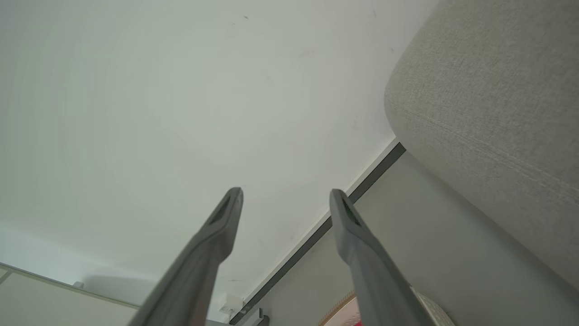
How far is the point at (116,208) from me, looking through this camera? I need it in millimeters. 748 millimeters from the camera.
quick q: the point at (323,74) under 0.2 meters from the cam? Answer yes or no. No.
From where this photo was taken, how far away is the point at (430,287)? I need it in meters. Depth: 0.480 meters.
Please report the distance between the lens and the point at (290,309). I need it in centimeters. The point at (290,309) sits about 85.5 centimeters away.
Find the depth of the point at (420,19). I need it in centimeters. Around 52.5 centimeters.
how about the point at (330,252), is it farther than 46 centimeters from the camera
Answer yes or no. Yes.
